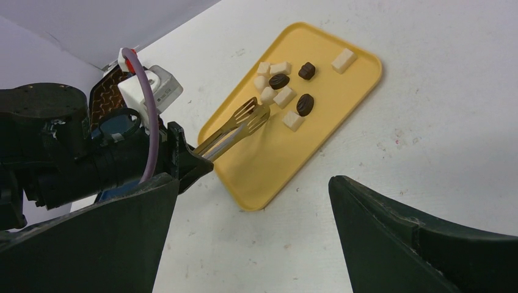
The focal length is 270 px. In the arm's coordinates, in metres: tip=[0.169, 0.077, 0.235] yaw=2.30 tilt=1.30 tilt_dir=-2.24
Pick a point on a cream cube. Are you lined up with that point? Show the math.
Cream cube: at (346, 58)
Going straight down, the gripper lands at: (353, 218)
Offset right in the picture ≈ 0.024 m (measured parallel to the ground, though from here the point appears left of the landing spot)
Offset up in the picture ≈ 0.234 m
Picture right, in the arm's axes = (cos(yaw), sin(yaw)) = (cos(2.30), sin(2.30)) = (-0.666, 0.746)
Picture up, in the arm's axes = (-sin(yaw), cos(yaw)) = (-0.746, -0.666)
Move = offset right × picture right + offset up × picture up = 0.024 × (-0.666, 0.746) + 0.234 × (-0.746, -0.666) = (-0.191, -0.138) m
Goal = tip + move = (0.169, 0.077) + (-0.191, -0.138) = (-0.022, -0.061) m
Length of the move = √((-0.191)² + (-0.138)²) = 0.236 m
Lined up (within 0.02 m)? 0.236 ≥ 0.02, so no
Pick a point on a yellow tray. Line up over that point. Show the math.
Yellow tray: at (258, 166)
Going straight down, the gripper lands at: (353, 218)
Offset right in the picture ≈ -0.142 m
Offset up in the picture ≈ 0.093 m
Picture right, in the arm's axes = (cos(yaw), sin(yaw)) = (cos(2.30), sin(2.30)) = (-0.666, 0.746)
Picture up, in the arm's axes = (-sin(yaw), cos(yaw)) = (-0.746, -0.666)
Move = offset right × picture right + offset up × picture up = -0.142 × (-0.666, 0.746) + 0.093 × (-0.746, -0.666) = (0.025, -0.168) m
Goal = tip + move = (0.169, 0.077) + (0.025, -0.168) = (0.194, -0.091) m
Length of the move = √(0.025² + (-0.168)²) = 0.170 m
Lined up before the move (within 0.02 m)? 0.170 ≥ 0.02, so no
